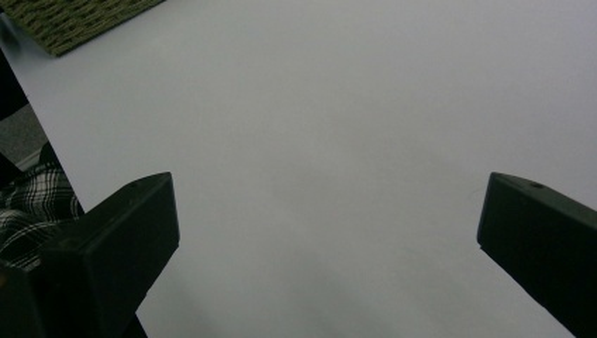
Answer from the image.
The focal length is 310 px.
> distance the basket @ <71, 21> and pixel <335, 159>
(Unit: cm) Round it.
About 33 cm
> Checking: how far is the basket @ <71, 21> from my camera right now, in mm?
About 336 mm
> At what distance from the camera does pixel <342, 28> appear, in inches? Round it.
About 12 in
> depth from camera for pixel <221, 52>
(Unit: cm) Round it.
About 32 cm
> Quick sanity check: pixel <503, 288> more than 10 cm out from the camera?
Yes
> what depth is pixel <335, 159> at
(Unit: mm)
About 241 mm
